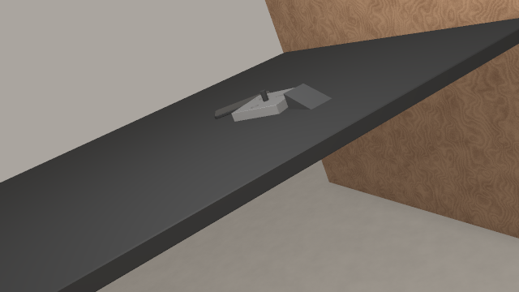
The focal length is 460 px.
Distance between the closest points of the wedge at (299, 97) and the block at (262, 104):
0.01 m
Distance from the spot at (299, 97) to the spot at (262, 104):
0.11 m
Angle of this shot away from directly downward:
73 deg
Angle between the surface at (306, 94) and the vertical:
67 deg
